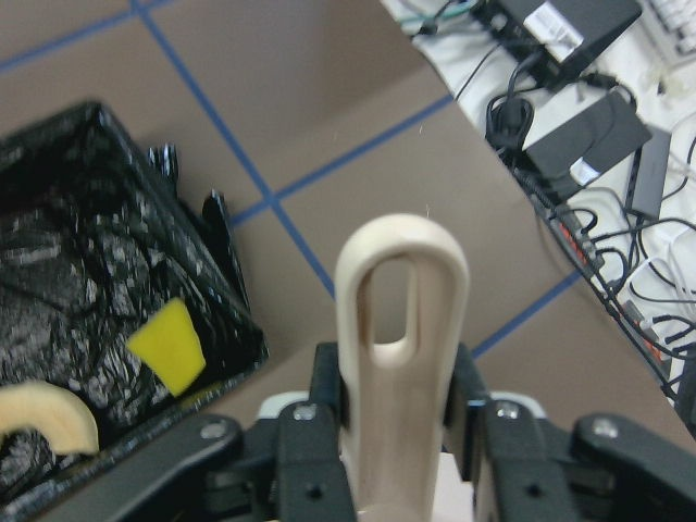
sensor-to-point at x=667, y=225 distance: 63.0 centimetres
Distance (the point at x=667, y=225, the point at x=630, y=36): 27.6 centimetres
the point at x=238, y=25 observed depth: 55.3 centimetres
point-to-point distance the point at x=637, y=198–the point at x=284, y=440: 65.4 centimetres
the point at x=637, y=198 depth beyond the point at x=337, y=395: 50.1 centimetres
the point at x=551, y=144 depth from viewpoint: 61.1 centimetres
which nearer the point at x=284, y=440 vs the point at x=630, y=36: the point at x=284, y=440
